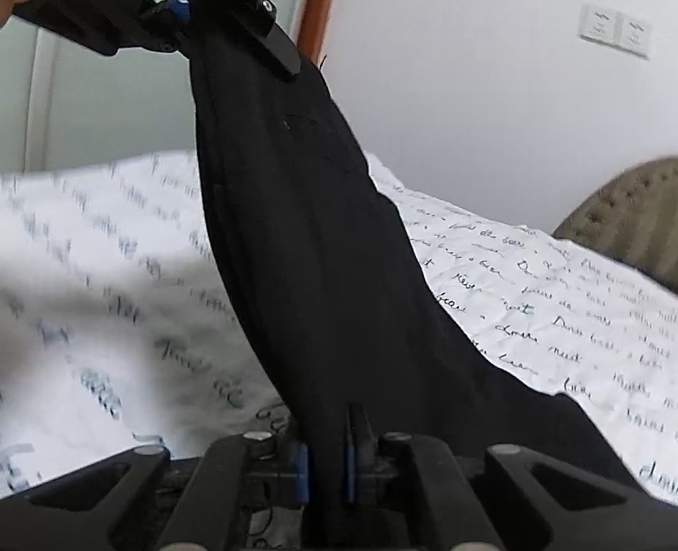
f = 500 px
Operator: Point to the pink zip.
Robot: I'd need a view that shows the pink zip, and this one doesn't.
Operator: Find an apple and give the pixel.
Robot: I don't see the apple anywhere in the frame.
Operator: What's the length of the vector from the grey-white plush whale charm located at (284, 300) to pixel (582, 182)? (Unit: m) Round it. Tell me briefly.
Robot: I don't see the grey-white plush whale charm anywhere in the frame.
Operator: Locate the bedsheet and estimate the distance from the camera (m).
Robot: (78, 281), 0.34 m
